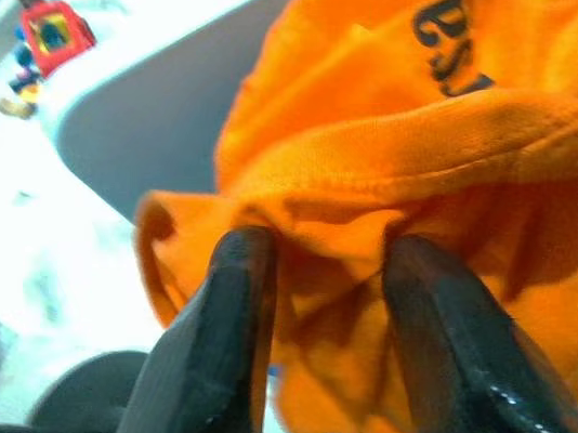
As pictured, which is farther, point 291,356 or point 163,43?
point 163,43

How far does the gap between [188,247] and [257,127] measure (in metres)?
0.04

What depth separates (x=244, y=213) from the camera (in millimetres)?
98

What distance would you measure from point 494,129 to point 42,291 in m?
0.94

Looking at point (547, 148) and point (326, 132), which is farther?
point (326, 132)

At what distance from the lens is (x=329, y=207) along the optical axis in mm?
94

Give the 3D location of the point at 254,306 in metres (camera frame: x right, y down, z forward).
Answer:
(-0.005, 0.014, 0.069)

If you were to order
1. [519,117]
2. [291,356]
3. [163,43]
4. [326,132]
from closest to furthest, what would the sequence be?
[519,117]
[326,132]
[291,356]
[163,43]

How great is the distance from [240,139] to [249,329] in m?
0.09

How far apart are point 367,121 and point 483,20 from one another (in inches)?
2.77

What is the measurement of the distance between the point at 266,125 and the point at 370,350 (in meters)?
0.07

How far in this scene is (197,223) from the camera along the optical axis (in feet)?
0.39

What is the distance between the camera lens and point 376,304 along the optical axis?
100 mm

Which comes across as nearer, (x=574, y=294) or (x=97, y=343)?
(x=574, y=294)

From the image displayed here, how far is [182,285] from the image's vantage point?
0.12 meters

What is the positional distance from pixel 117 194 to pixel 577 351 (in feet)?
0.72

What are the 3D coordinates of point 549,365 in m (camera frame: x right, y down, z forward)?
(0.037, 0.021, 0.061)

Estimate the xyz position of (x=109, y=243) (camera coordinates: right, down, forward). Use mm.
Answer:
(-358, 53, 889)

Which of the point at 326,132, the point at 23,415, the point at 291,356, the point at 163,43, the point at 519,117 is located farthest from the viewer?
the point at 23,415

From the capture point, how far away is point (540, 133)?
2.91 inches

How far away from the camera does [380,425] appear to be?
0.388ft

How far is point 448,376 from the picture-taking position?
0.06 meters

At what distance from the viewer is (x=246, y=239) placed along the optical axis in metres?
0.09
